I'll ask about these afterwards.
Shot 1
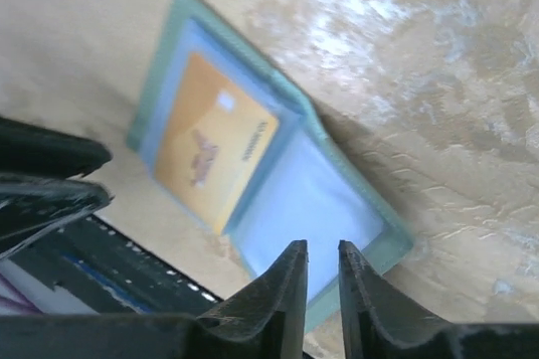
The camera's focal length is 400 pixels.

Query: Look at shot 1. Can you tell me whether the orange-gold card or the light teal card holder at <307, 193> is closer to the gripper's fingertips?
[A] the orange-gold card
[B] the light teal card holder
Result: [B]
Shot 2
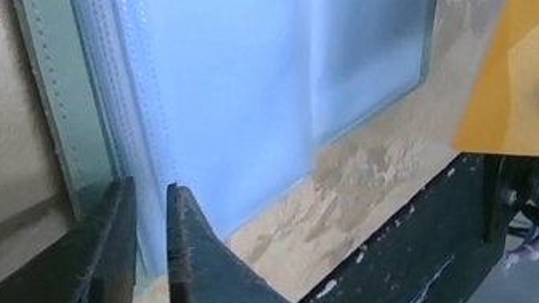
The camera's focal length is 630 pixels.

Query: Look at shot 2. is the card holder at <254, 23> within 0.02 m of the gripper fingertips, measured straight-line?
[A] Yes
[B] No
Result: [B]
